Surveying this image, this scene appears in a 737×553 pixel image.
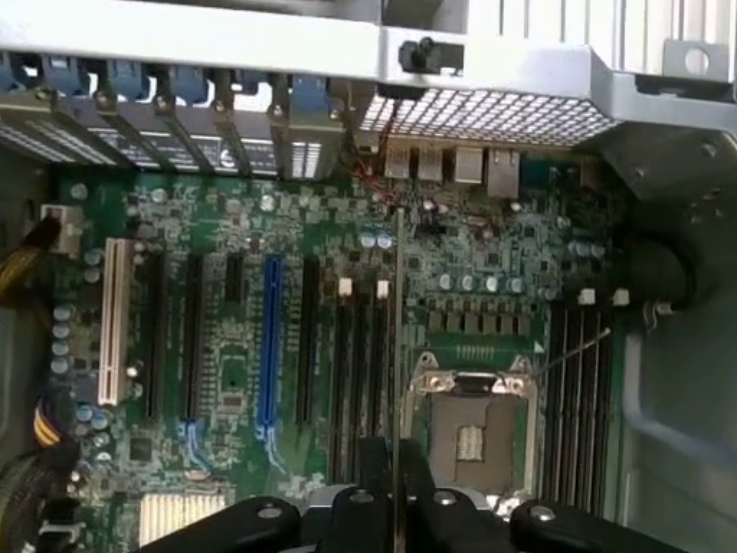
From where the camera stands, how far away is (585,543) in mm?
92

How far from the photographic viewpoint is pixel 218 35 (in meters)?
0.161

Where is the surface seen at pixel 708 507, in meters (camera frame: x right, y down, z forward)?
(0.160, 0.109, 0.268)

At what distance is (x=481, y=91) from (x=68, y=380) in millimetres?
255

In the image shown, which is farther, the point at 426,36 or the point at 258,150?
the point at 258,150

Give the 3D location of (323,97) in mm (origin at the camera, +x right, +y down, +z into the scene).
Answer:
(-16, -61, 194)

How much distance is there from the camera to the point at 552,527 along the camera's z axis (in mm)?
97

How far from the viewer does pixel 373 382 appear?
12.42 inches

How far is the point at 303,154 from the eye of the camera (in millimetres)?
245

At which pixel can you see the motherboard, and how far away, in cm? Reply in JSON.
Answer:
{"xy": [235, 363], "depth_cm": 30.8}

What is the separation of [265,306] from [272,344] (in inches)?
0.83

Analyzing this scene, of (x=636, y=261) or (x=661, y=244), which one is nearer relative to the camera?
(x=661, y=244)

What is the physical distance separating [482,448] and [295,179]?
0.185 m

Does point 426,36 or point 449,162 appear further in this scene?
point 449,162

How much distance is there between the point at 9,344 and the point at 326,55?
0.693 ft

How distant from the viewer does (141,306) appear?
300mm

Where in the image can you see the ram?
[396, 349]

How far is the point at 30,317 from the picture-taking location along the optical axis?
0.281 metres

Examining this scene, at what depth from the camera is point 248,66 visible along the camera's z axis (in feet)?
0.533
